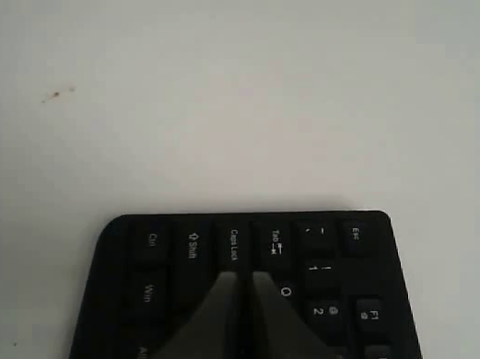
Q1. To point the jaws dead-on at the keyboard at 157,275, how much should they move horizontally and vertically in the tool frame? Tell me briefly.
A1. The gripper should go 35mm to the left and 24mm down.

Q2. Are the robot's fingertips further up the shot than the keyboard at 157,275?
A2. No.

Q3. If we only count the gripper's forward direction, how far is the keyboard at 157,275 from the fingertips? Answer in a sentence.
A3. The approach depth from the fingertips to the keyboard at 157,275 is about 70mm.

